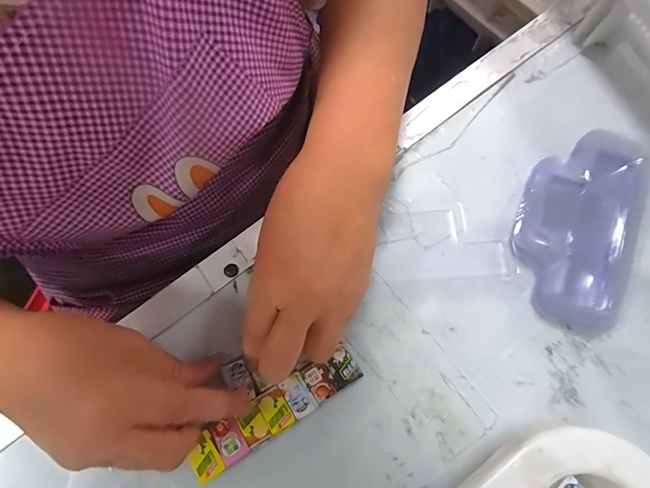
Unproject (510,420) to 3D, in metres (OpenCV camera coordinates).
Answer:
(0.120, 0.114, 0.242)

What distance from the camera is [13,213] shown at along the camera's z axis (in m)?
0.185

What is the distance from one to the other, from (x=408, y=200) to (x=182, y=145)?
0.526ft

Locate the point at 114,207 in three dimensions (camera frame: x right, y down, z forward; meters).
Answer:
(-0.121, -0.021, 0.213)

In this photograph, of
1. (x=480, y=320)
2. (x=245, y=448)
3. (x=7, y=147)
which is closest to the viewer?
(x=7, y=147)

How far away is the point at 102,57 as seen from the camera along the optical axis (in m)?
0.164

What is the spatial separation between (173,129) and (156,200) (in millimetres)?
49

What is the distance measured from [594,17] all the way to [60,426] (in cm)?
44.4

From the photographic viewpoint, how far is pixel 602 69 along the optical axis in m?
0.301

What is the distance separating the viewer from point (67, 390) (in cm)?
19.3

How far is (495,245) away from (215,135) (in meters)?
0.202

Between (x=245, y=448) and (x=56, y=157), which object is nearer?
(x=56, y=157)

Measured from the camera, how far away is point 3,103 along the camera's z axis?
15.1 cm

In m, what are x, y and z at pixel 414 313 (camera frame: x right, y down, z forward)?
(0.062, 0.048, 0.259)

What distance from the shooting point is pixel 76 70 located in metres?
0.161

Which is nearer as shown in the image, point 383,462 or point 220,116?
point 220,116

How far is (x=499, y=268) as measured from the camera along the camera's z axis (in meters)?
0.265

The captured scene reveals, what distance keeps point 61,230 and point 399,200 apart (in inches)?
8.47

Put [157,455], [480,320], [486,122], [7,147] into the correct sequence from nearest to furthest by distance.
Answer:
[7,147], [157,455], [480,320], [486,122]

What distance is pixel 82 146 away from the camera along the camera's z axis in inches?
7.01

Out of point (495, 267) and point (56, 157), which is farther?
point (495, 267)

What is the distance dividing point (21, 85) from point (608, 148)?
13.74 inches

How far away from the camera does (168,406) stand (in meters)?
0.200
